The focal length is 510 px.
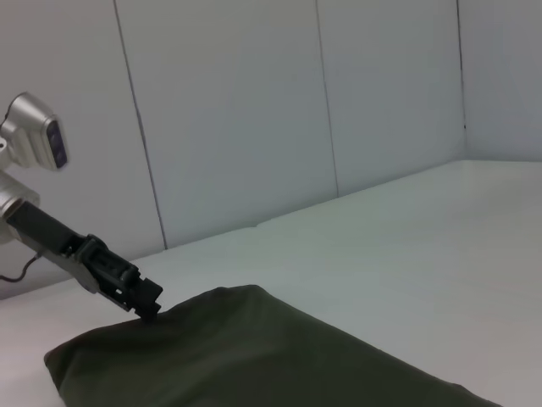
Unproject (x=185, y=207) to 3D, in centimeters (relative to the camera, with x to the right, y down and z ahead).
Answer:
(-15.9, 0.3, 89.8)

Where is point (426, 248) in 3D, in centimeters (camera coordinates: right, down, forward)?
(19.7, 5.7, 67.5)

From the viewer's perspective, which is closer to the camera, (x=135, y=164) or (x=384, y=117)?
(x=135, y=164)

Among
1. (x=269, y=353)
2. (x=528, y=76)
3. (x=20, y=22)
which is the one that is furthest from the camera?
(x=528, y=76)

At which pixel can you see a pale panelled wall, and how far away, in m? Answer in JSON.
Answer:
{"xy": [255, 127], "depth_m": 0.951}

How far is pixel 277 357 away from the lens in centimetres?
44.9

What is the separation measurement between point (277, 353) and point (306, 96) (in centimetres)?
64.5

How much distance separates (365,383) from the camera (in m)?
0.395

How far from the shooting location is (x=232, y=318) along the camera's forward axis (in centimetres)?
51.7

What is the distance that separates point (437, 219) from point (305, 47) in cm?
41.7

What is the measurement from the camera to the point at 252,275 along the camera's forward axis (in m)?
0.680

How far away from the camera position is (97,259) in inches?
19.94

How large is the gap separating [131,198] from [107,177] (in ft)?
0.169

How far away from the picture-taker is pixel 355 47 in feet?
3.419

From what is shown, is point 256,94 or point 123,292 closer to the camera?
point 123,292

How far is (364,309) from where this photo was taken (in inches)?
20.78

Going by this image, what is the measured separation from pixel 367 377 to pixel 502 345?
0.386ft

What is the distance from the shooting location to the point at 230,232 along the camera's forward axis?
918 millimetres
